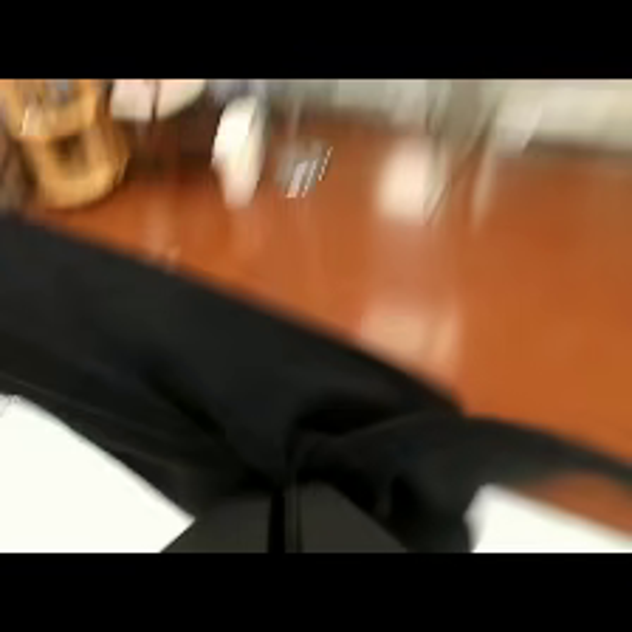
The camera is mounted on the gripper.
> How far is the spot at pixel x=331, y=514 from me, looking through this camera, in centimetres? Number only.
15.0
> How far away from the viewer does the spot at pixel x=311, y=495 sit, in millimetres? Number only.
164
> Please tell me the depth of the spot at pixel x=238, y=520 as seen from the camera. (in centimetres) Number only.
14.5
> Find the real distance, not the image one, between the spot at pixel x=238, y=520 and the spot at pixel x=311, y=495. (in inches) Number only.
1.0
